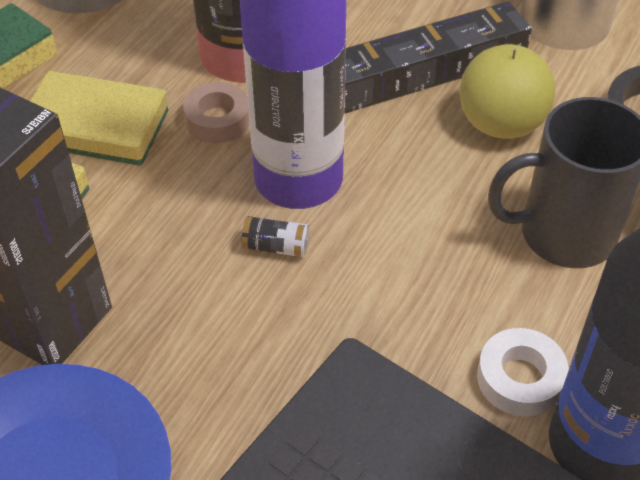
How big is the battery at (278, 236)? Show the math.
Physical span ≈ 5.3 cm
Opposite edges: (242, 231), (308, 241)
Span in pixels = √((308 - 242)² + (241 - 231)²) = 67 px
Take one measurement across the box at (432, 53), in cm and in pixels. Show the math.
Physical span ≈ 5.5 cm
Opposite edges: (424, 25), (442, 83)
Span in pixels = √((442 - 424)² + (83 - 25)²) = 61 px
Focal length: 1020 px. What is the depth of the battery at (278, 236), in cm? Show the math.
Distance = focal length × physical span / span in pixels = 1020 × 5.3 / 67 = 80.7 cm
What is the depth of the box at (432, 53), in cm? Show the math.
Distance = focal length × physical span / span in pixels = 1020 × 5.5 / 61 = 92.0 cm
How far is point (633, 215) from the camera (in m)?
0.838
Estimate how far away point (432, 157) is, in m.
0.881
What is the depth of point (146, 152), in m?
0.880
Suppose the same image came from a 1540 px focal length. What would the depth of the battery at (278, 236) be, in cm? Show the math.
Distance = focal length × physical span / span in pixels = 1540 × 5.3 / 67 = 121.8 cm
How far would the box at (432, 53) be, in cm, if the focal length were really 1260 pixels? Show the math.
Distance = focal length × physical span / span in pixels = 1260 × 5.5 / 61 = 113.6 cm
